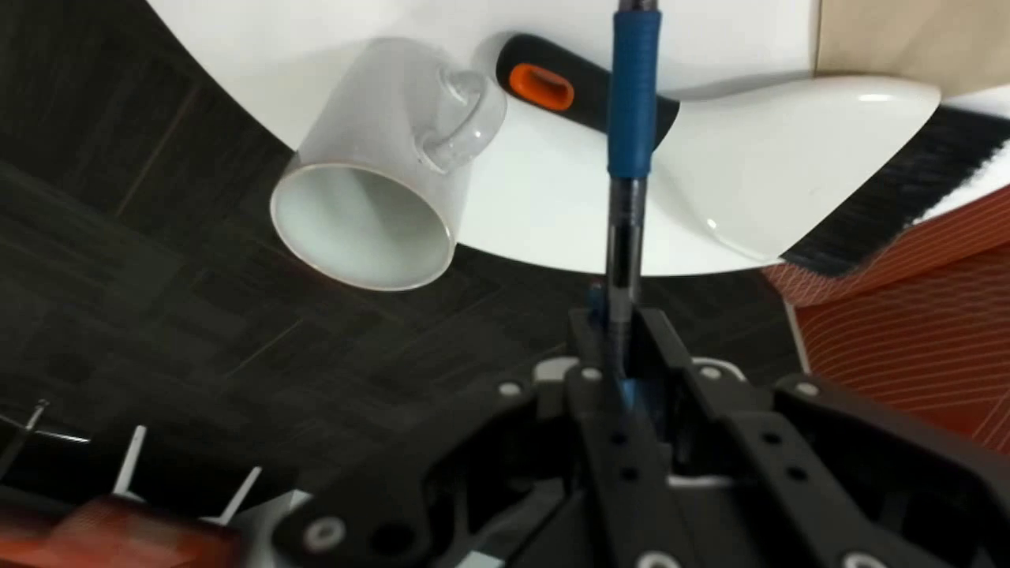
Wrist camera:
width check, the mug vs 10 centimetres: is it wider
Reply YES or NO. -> NO
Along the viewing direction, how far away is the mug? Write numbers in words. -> twenty-eight centimetres
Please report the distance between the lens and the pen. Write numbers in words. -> fourteen centimetres
